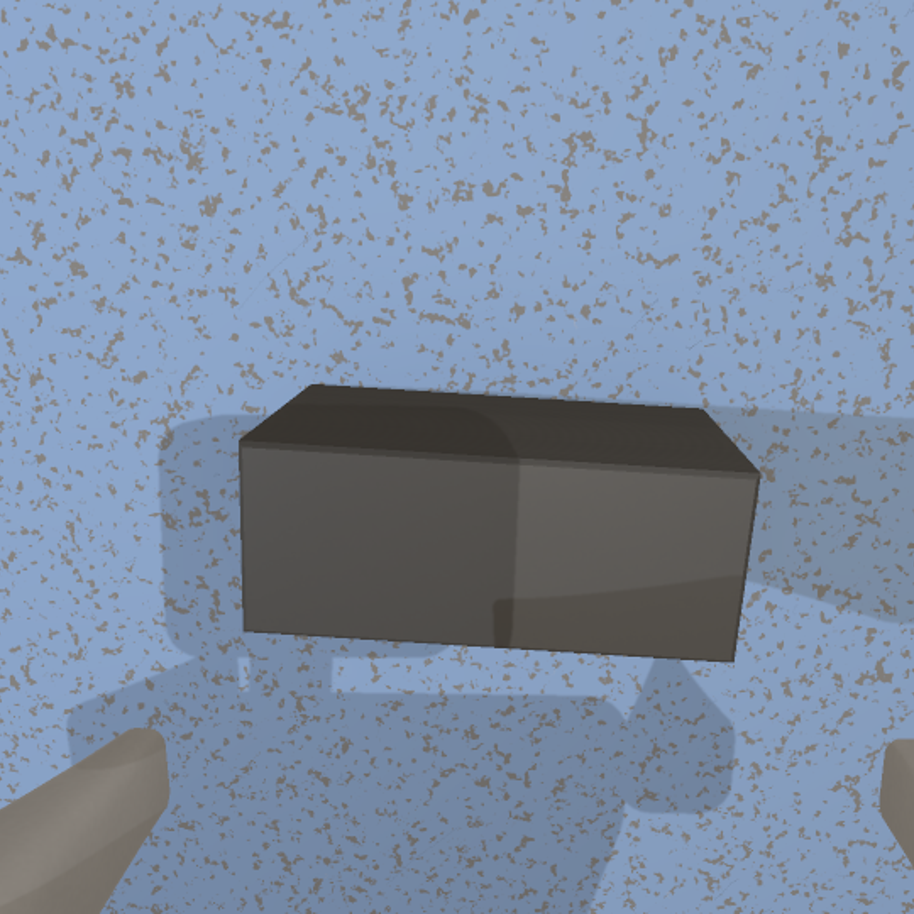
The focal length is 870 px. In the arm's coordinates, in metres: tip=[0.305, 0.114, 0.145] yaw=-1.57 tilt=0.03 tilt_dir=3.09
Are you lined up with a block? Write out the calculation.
Block: pixel (496, 523)
Where the gripper would land: (524, 610)
Error right in the picture ≈ -0.005 m
Error up in the picture ≈ 0.017 m
Picture right, in the arm's axes = (cos(yaw), sin(yaw)) = (cos(-1.57), sin(-1.57)) = (0.001, -1.000)
Picture up, in the arm's axes = (-sin(yaw), cos(yaw)) = (1.000, 0.001)
Move = error right × picture right + error up × picture up = -0.005 × (0.001, -1.000) + 0.017 × (1.000, 0.001) = (0.017, 0.005) m
Goal = tip + move = (0.305, 0.114) + (0.017, 0.005) = (0.322, 0.119) m
Length of the move = √(0.017² + 0.005²) = 0.018 m
Lined up (within 0.02 m)? 0.018 < 0.02, so yes
